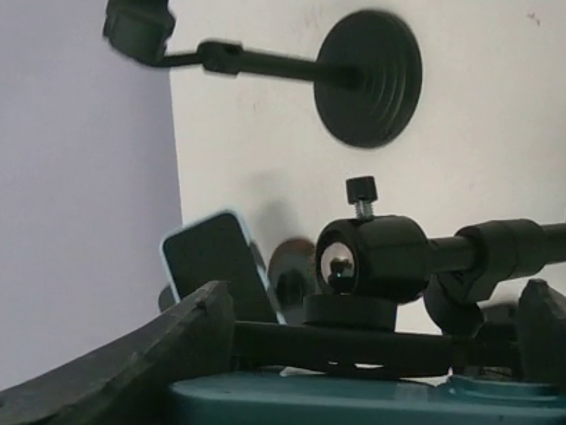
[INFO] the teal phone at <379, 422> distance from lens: 0.090 m
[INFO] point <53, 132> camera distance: 0.749 m
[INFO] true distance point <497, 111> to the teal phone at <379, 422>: 0.354 m
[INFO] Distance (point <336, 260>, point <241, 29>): 0.525 m
